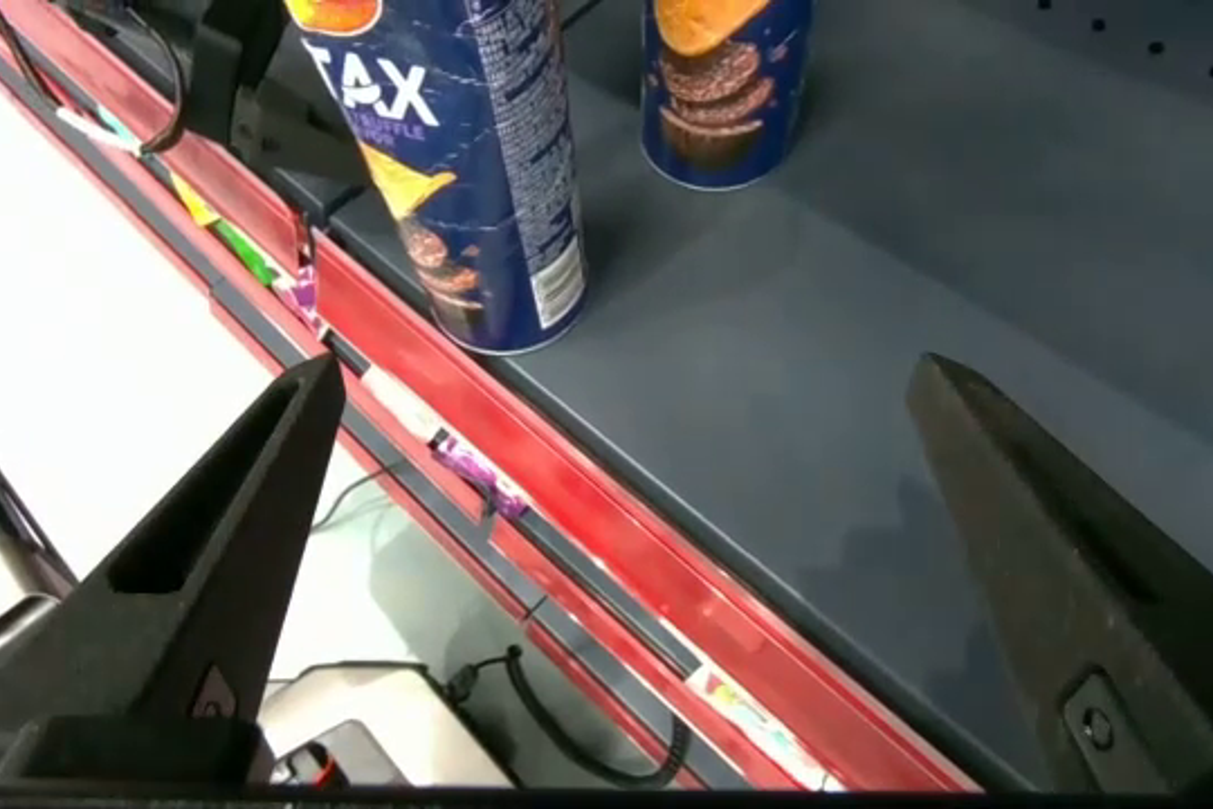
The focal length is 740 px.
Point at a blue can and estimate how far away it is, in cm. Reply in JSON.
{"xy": [726, 46], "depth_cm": 25.3}
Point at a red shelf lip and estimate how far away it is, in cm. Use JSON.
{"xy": [845, 726], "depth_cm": 23.2}
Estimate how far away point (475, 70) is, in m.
0.172
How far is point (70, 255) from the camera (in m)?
1.484
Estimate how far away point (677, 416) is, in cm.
27.1
